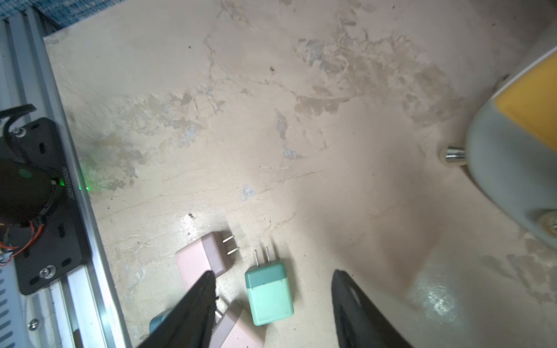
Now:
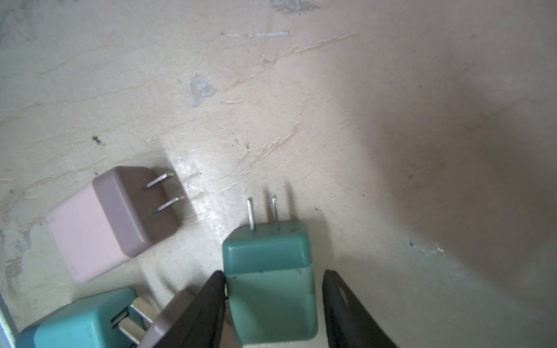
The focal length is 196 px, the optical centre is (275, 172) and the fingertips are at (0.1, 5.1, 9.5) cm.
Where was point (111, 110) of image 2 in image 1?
[201, 200]
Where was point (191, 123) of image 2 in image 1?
[241, 209]
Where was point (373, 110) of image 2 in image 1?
[331, 206]
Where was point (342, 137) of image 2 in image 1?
[316, 218]
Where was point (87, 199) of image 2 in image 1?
[197, 247]
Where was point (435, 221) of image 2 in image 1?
[363, 263]
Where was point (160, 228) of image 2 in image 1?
[228, 263]
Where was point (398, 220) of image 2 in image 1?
[345, 262]
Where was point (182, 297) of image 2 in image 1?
[234, 304]
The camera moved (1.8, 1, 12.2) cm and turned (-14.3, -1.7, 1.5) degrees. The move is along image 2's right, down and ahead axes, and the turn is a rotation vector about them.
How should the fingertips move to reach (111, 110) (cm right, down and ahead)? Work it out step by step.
Same point in image 1: (201, 200)
Lens distortion: small
With the camera's turn undone = (201, 200) rotated by (14.3, 1.7, -1.5) degrees = (208, 153)
Disparity in x = 208 - 111 = 97 px
Pixels from centre = 208 - 275 = -67 px
Depth = (focal length * move right - pixels from centre * move ahead) / disparity = (196 * 1.8 - (-67) * 12.2) / 97 = (352.8 - (-817.4)) / 97 = 1170.2 / 97 = 12.1 cm
Right of the camera: about -10.1 cm
Down from the camera: about -3.6 cm
From the fingertips = (right, down, depth) - fingertips = (-10.1, -3.6, 12.1) - (0.1, 5.1, 9.5) = (-10.2, -8.7, 2.6) cm
Between the fingers? no
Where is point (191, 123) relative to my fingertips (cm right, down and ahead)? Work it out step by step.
Same point in image 1: (241, 209)
Lens distortion: small
With the camera's turn undone = (241, 209) rotated by (14.3, 1.7, -1.5) degrees = (248, 160)
Disparity in x = 248 - 191 = 57 px
Pixels from centre = 248 - 275 = -27 px
Depth = (focal length * move right - pixels from centre * move ahead) / disparity = (196 * 1.8 - (-27) * 12.2) / 57 = (352.8 - (-329.4)) / 57 = 682.2 / 57 = 12.0 cm
Right of the camera: about -5.2 cm
Down from the camera: about -2.8 cm
From the fingertips = (right, down, depth) - fingertips = (-5.2, -2.8, 12.0) - (0.1, 5.1, 9.5) = (-5.3, -7.9, 2.5) cm
Between the fingers? no
